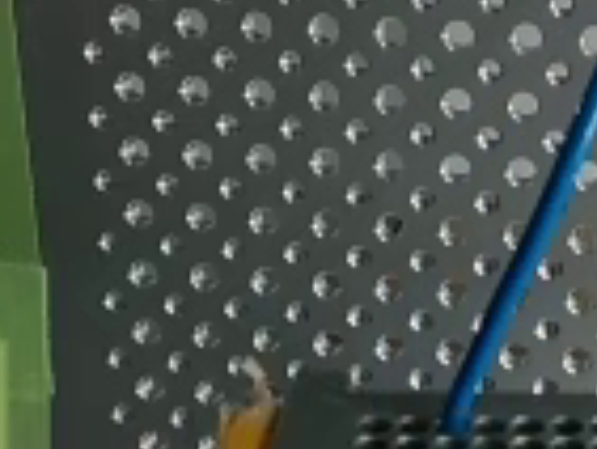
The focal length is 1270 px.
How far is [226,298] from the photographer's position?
1.353ft

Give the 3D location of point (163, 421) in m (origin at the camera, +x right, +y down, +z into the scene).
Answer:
(-0.045, 0.066, 0.431)

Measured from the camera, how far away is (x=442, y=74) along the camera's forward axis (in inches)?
14.75

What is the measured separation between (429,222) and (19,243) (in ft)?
0.436

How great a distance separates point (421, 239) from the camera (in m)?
0.391

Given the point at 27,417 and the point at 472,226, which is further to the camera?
the point at 27,417

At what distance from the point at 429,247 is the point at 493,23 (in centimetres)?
7.2

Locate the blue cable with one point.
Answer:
(582, 133)

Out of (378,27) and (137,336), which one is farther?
(137,336)

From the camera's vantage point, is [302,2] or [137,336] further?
[137,336]

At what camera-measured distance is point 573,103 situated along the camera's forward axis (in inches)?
14.48

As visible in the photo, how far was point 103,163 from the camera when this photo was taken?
1.340 feet

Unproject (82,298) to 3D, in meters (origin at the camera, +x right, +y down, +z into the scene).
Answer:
(-0.069, 0.024, 0.424)

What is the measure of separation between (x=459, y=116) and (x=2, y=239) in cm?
15.3

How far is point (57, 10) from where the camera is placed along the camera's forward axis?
0.397 metres

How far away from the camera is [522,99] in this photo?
0.371 m

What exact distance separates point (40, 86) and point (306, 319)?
108 millimetres

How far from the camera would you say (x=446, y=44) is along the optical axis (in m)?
0.372
